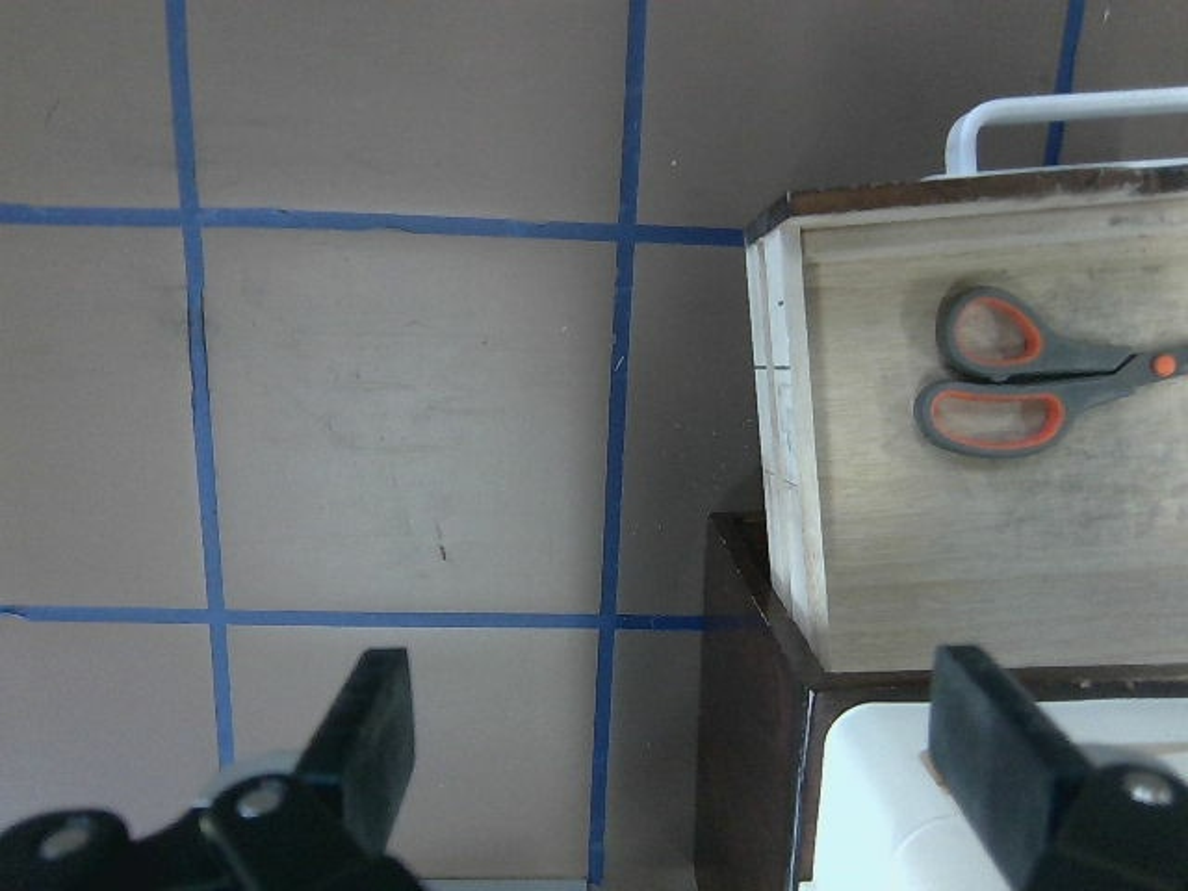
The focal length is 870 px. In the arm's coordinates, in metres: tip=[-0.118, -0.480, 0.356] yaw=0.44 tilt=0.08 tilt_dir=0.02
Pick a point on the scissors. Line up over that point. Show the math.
Scissors: pixel (1042, 379)
Spot straight below the gripper: (599, 367)
Offset right in the image: about 0.202 m
Offset up in the image: about 0.006 m
Image right, in the arm's axes = (cos(yaw), sin(yaw)) = (cos(0.44), sin(0.44)) = (0.905, 0.426)
Image up, in the arm's axes = (-sin(yaw), cos(yaw)) = (-0.426, 0.905)
Move = offset right * image right + offset up * image up = 0.202 * (0.905, 0.426) + 0.006 * (-0.426, 0.905) = (0.180, 0.091) m
New position = tip + move = (-0.118, -0.480) + (0.180, 0.091) = (0.062, -0.389) m
Distance to move = sqrt(0.180^2 + 0.091^2) = 0.202 m
Already lined up (within 0.02 m)? 0.202 >= 0.02, so no
